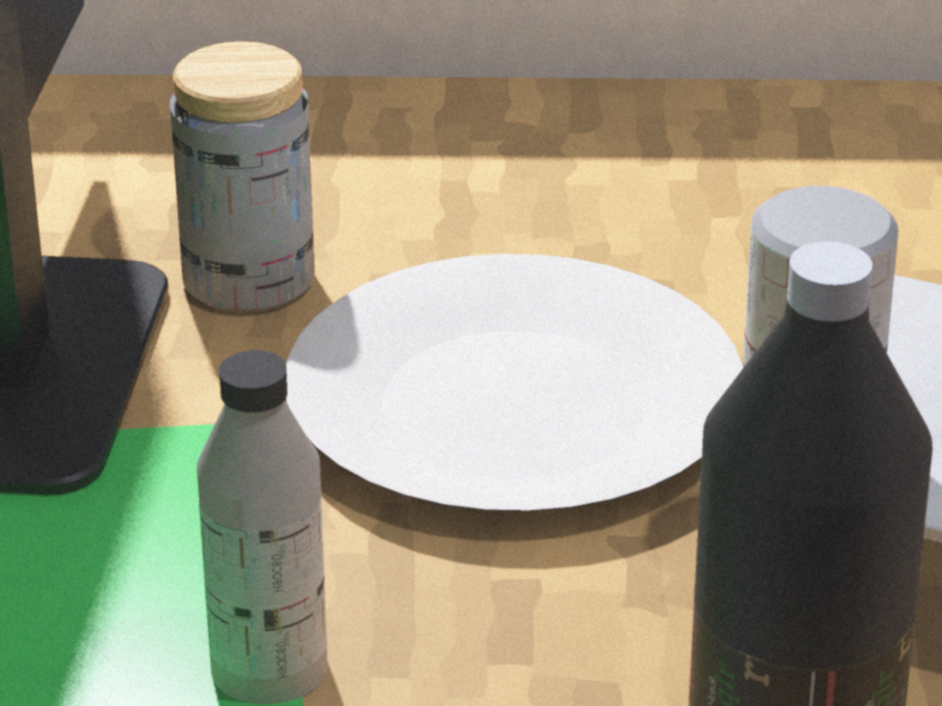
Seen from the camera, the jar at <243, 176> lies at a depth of 5.0 ft.
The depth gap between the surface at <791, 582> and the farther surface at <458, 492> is 1.2 ft.
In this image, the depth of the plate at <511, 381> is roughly 5.0 ft.
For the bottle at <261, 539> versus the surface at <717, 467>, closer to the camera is the surface at <717, 467>.
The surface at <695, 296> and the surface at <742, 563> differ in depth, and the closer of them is the surface at <742, 563>.
